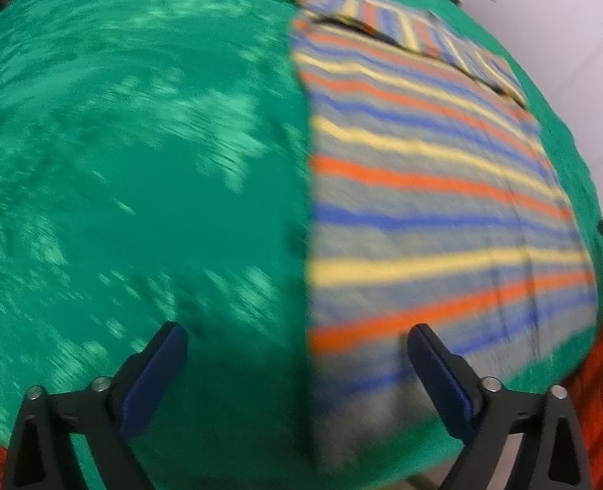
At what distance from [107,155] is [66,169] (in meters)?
0.028

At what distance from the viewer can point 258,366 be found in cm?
10.4

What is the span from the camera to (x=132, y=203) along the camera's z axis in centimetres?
11.4

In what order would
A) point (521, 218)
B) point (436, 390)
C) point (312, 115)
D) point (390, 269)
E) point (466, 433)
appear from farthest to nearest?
point (521, 218), point (312, 115), point (390, 269), point (436, 390), point (466, 433)

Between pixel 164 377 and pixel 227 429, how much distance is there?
0.116ft

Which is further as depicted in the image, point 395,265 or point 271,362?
point 395,265

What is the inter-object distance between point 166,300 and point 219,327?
0.025 m

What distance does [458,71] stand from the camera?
0.820ft

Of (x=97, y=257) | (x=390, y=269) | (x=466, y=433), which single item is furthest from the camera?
(x=390, y=269)

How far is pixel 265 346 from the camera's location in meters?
0.108

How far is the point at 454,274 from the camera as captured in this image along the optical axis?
0.460ft

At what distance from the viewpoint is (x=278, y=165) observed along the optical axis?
140 mm

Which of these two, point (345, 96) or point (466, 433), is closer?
point (466, 433)

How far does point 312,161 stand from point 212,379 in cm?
11.6

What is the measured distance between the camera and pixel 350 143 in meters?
0.152

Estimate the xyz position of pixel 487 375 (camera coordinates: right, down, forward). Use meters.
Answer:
(0.112, 0.078, 0.124)

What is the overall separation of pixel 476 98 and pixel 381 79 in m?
0.141

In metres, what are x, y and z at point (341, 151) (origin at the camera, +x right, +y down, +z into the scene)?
(0.023, -0.052, 0.148)

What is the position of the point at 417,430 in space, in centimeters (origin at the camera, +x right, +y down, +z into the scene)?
(5.8, 9.1, 10.5)

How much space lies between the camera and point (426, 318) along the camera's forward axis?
0.413 feet

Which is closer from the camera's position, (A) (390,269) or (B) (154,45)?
(A) (390,269)

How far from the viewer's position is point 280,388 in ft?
0.334

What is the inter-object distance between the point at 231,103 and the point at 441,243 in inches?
5.91
